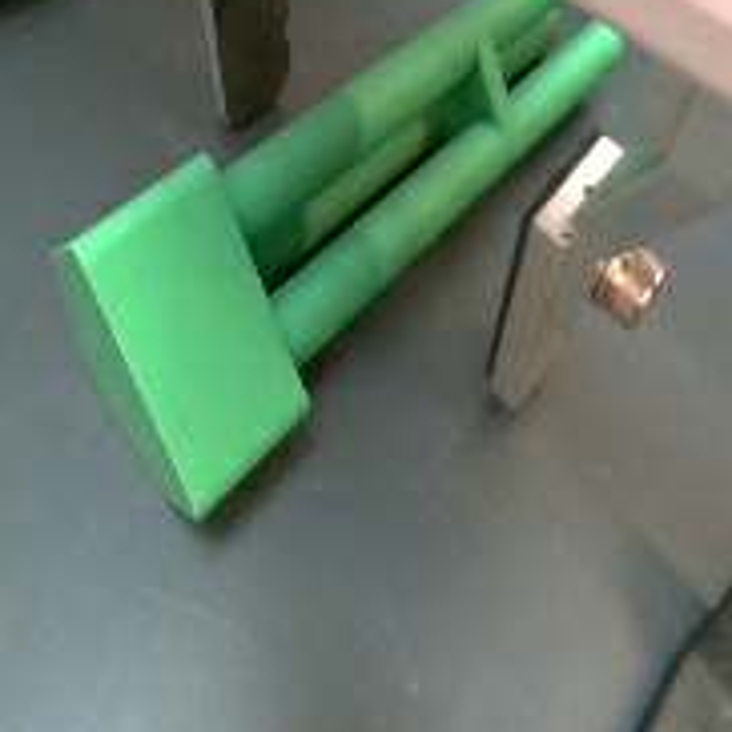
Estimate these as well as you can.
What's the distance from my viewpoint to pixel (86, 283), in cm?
9.3
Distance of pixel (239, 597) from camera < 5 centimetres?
Nope.
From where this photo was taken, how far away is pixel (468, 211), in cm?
16.1
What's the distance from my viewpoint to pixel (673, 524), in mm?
129
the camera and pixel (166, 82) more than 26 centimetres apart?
Nope.
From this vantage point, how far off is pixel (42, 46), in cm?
17.2
